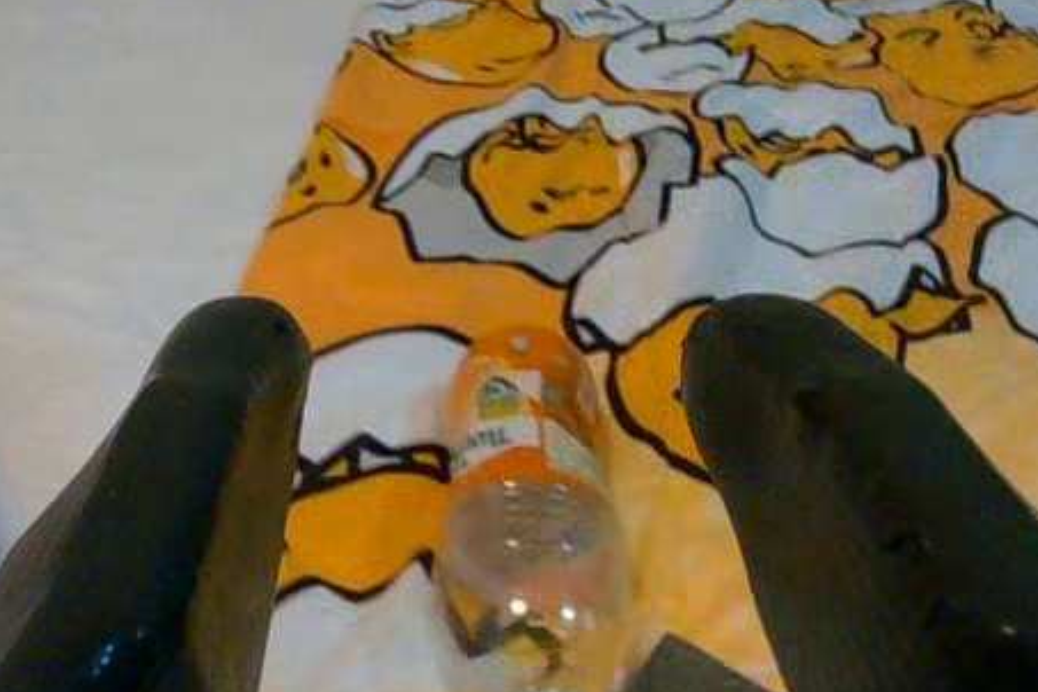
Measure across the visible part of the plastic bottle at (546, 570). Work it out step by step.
Physical size ≈ 5.8 cm
Edge pixels: (436, 570), (628, 570)
Size in pixels = 628 - 436 = 192 px
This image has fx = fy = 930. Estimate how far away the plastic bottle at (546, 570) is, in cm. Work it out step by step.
Distance from the camera = focal length × physical size / size in pixels = 930 × 5.8 / 192 = 28.1 cm
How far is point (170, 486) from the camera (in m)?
0.06
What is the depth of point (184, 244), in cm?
53.4
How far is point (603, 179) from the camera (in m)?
0.54
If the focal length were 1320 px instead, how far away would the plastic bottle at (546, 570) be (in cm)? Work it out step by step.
Distance from the camera = focal length × physical size / size in pixels = 1320 × 5.8 / 192 = 39.9 cm
